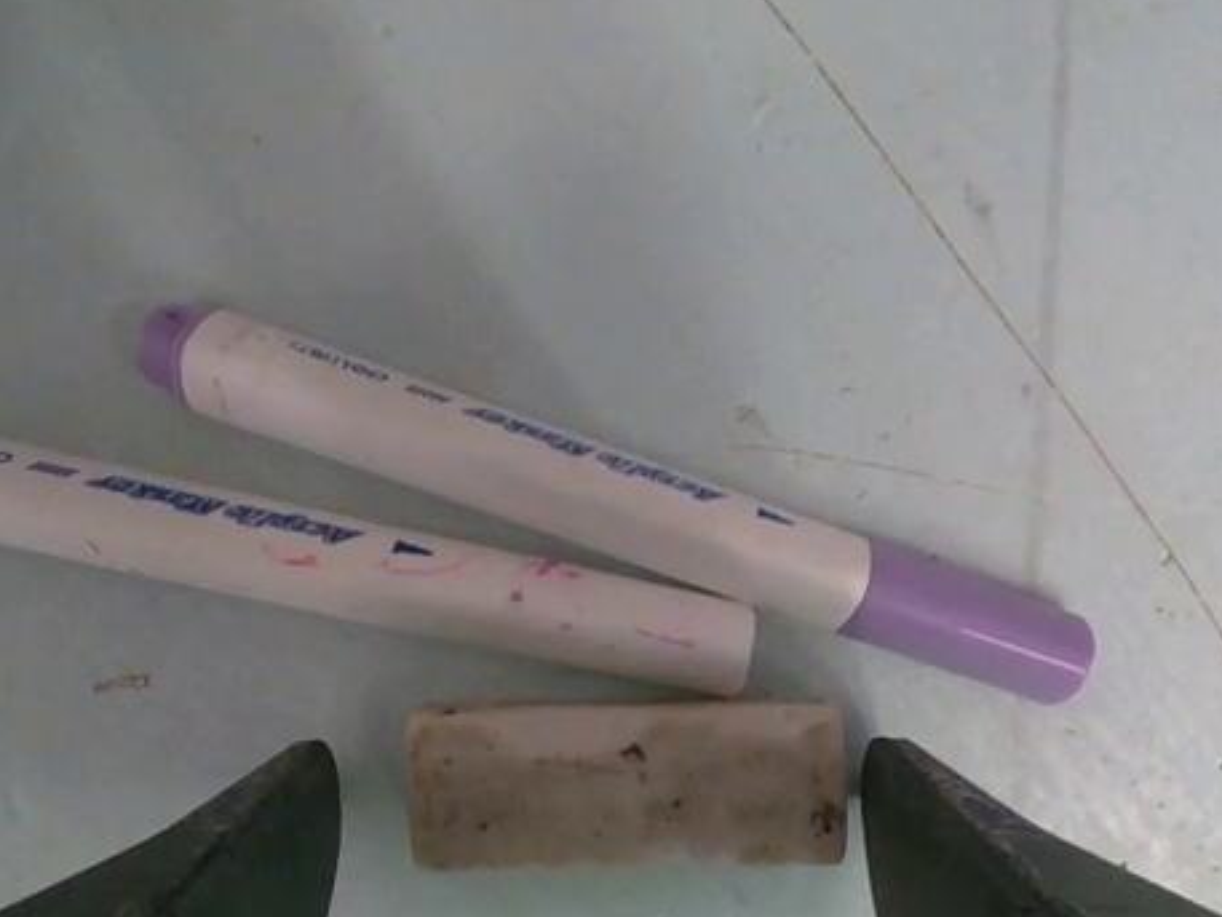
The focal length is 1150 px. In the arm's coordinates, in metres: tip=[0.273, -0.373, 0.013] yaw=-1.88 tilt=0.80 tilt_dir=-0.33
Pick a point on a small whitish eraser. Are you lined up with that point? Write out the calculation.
Small whitish eraser: pixel (562, 784)
Going straight down, the gripper lands at: (609, 764)
Gap right in the image ≈ -0.006 m
Gap up in the image ≈ -0.001 m
Image right, in the arm's axes = (cos(yaw), sin(yaw)) = (cos(-1.88), sin(-1.88)) = (-0.304, -0.953)
Image up, in the arm's axes = (-sin(yaw), cos(yaw)) = (0.953, -0.304)
Move = gap right * image right + gap up * image up = -0.006 * (-0.304, -0.953) + (-0.001) * (0.953, -0.304) = (0.001, 0.006) m
New position = tip + move = (0.273, -0.373) + (0.001, 0.006) = (0.274, -0.367) m
Length of the move = sqrt(0.001^2 + 0.006^2) = 0.006 m
Lined up (within 0.02 m)? 0.006 < 0.02, so yes
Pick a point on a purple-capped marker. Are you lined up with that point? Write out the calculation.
Purple-capped marker: pixel (258, 375)
Going straight down, the gripper lands at: (609, 764)
Gap right in the image ≈ -0.041 m
Gap up in the image ≈ 0.049 m
Image right, in the arm's axes = (cos(yaw), sin(yaw)) = (cos(-1.88), sin(-1.88)) = (-0.304, -0.953)
Image up, in the arm's axes = (-sin(yaw), cos(yaw)) = (0.953, -0.304)
Move = gap right * image right + gap up * image up = -0.041 * (-0.304, -0.953) + 0.049 * (0.953, -0.304) = (0.059, 0.024) m
New position = tip + move = (0.273, -0.373) + (0.059, 0.024) = (0.332, -0.349) m
Length of the move = sqrt(0.059^2 + 0.024^2) = 0.064 m
Lined up (within 0.02 m)? 0.064 >= 0.02, so no
